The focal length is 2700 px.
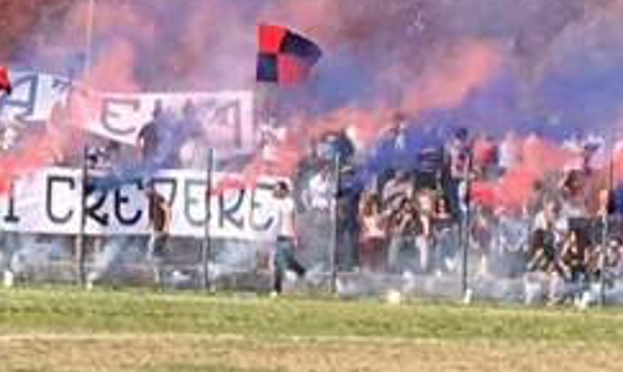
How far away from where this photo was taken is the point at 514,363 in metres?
27.7

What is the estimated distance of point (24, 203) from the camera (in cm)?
4289

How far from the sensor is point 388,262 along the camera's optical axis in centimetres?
4240

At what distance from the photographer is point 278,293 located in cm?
4195

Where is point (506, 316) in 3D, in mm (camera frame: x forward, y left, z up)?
(37304, -2662, -1786)

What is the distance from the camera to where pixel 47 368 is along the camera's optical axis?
973 inches

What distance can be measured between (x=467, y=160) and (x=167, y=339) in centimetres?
1347

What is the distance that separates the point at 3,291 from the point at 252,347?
38.6 feet

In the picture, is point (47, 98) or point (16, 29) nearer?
point (47, 98)

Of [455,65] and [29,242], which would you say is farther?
[455,65]

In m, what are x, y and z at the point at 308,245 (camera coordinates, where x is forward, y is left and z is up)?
(42.51, 0.04, -0.92)

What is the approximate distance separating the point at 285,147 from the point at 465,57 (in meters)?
27.6

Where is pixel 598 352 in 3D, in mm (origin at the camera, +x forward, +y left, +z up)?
(29876, -3134, -1818)

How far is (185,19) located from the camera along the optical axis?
71056mm

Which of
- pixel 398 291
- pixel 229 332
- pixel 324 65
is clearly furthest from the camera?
pixel 324 65

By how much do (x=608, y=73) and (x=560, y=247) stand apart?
104 ft

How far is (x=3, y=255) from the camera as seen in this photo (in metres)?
43.2

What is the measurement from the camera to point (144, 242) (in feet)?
140

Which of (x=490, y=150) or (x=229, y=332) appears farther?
(x=490, y=150)

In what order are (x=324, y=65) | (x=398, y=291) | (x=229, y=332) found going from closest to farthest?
(x=229, y=332) → (x=398, y=291) → (x=324, y=65)

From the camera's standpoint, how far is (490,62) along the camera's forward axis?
7135cm

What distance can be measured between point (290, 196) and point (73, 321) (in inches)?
392

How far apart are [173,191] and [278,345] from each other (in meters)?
13.5
